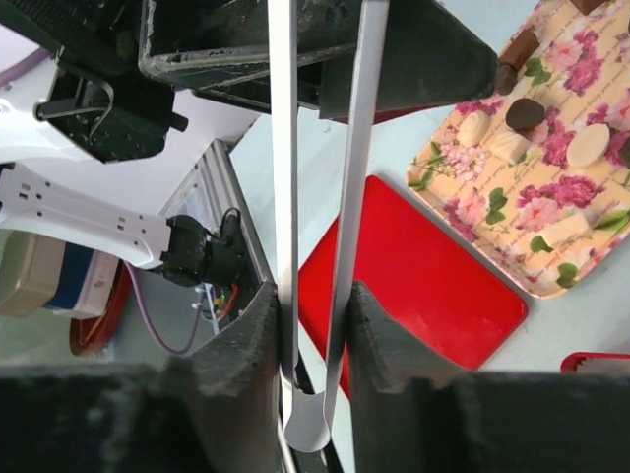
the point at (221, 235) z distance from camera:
715 mm
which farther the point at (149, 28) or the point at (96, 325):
The point at (96, 325)
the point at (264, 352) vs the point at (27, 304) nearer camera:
The point at (264, 352)
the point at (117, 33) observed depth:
231 mm
